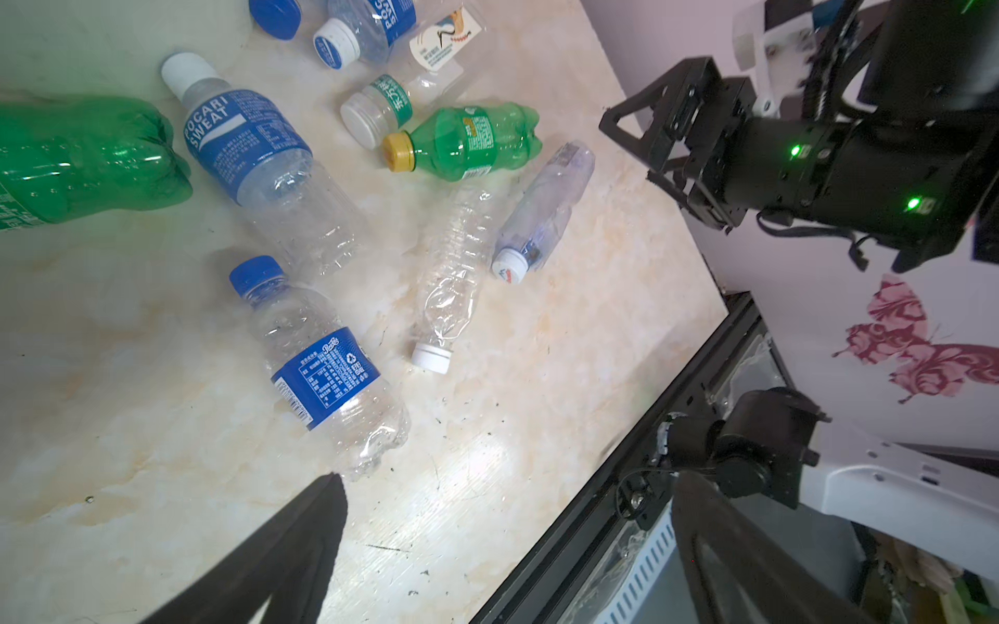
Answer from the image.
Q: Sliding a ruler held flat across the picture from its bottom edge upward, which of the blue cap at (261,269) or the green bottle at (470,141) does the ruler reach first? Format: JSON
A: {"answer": "the blue cap"}
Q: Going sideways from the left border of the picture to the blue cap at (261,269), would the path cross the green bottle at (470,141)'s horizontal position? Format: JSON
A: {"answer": "no"}
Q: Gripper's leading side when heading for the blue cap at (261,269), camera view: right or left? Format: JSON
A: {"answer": "left"}
